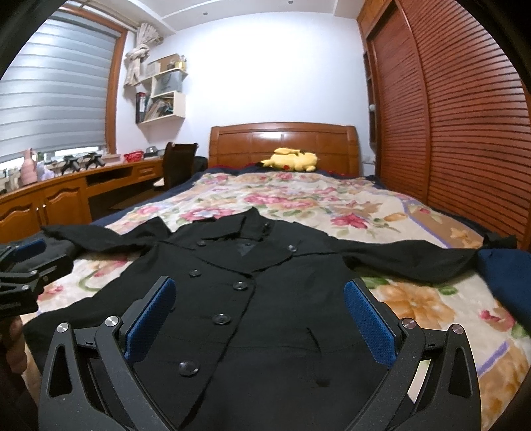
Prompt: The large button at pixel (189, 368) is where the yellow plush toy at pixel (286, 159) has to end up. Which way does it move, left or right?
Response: left

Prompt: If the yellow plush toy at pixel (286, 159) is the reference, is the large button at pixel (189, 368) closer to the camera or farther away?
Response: closer

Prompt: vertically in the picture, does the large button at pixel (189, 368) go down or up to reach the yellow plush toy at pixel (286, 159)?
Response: up

